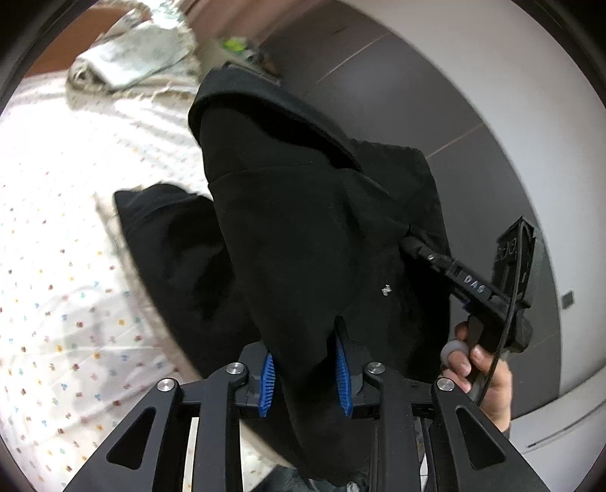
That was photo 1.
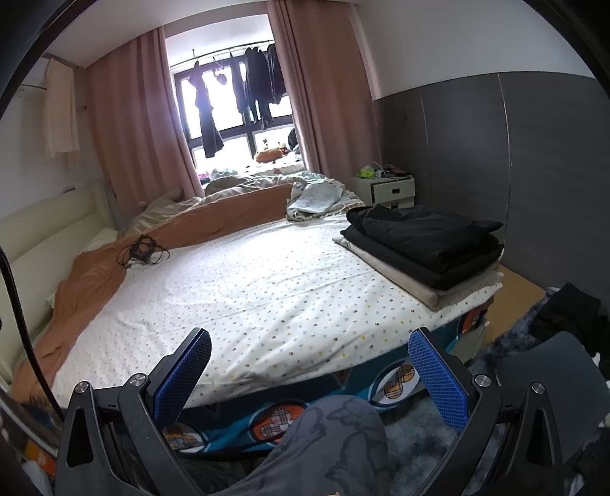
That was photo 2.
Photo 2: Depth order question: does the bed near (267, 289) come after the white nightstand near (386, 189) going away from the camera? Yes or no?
no
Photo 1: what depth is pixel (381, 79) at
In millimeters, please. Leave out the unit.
843
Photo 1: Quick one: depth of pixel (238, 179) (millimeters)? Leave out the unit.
111
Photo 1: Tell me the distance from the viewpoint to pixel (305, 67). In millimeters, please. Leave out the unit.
998
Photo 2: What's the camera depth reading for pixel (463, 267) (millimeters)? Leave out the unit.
405
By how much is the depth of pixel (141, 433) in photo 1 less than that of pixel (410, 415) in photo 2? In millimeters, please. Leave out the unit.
526
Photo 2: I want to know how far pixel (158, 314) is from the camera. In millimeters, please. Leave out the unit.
586
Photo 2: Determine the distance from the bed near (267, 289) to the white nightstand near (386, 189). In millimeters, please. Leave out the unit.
1424
